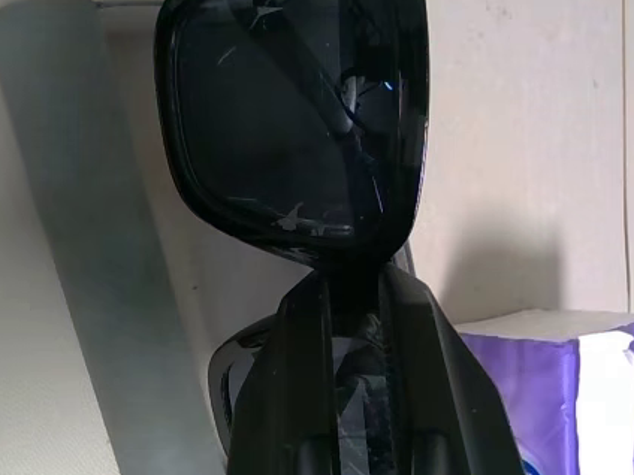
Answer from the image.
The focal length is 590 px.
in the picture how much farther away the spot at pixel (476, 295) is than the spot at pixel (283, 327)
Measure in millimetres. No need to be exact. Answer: 178
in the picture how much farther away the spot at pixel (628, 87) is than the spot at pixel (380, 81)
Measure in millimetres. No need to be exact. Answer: 287
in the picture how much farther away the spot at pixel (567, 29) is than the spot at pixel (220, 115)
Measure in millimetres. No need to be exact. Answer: 227
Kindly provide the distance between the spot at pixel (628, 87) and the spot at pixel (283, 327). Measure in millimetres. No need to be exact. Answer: 379
